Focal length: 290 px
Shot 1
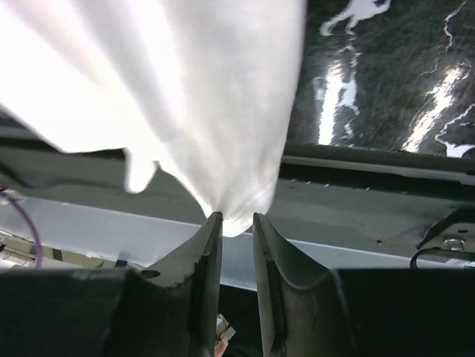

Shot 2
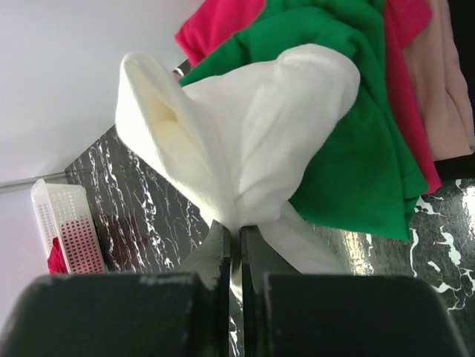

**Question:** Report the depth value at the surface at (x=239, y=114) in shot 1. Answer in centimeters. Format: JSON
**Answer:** {"result_cm": 15.1}

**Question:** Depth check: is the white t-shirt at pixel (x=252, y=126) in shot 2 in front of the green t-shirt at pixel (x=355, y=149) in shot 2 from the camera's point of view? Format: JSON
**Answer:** {"result": true}

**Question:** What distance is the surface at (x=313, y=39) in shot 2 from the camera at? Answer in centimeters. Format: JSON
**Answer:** {"result_cm": 18.6}

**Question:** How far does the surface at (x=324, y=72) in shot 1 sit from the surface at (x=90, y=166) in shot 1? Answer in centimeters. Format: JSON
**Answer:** {"result_cm": 21.9}

